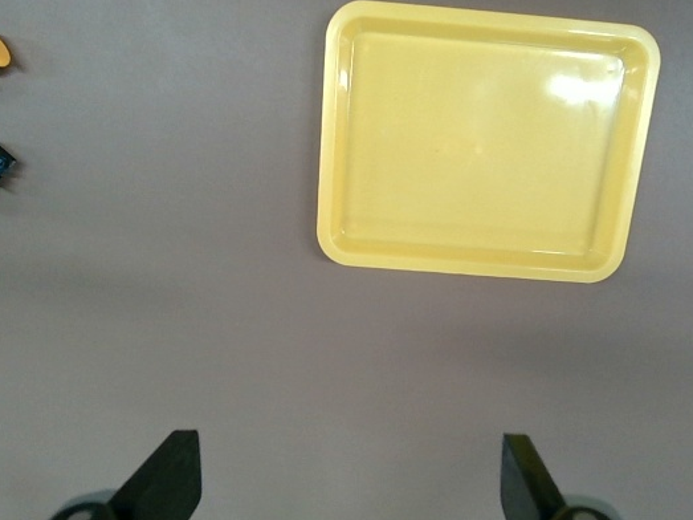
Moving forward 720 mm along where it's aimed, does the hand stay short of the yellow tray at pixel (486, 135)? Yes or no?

no

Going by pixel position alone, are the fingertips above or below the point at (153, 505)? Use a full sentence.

In the 2D image, the fingertips are above the point at (153, 505).

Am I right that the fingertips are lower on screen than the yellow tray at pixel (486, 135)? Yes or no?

Yes.

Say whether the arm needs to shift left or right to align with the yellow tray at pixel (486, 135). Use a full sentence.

Aligning the TCP with the yellow tray at pixel (486, 135) requires a shift to the right.

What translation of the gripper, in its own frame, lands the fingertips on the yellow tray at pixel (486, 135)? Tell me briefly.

Move 118 mm right, 143 mm up and 405 mm forward.

